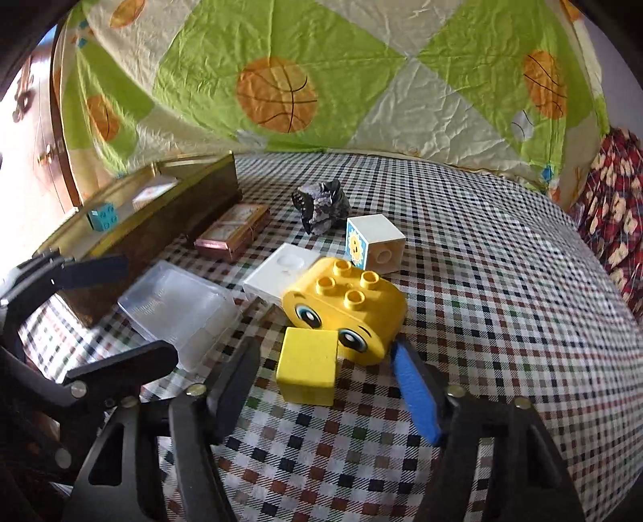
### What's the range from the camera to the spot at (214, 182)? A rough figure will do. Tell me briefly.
Roughly 0.27 meters from the viewpoint.

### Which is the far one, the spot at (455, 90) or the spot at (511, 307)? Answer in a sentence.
It's the spot at (455, 90).

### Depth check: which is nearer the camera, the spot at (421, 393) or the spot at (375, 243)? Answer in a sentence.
Pretty sure it's the spot at (421, 393).

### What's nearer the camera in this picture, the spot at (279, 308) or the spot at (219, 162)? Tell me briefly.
Going with the spot at (279, 308).

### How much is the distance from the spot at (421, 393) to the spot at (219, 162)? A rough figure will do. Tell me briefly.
About 0.32 meters apart.

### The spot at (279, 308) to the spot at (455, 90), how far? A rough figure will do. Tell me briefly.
Around 0.46 meters, point to point.

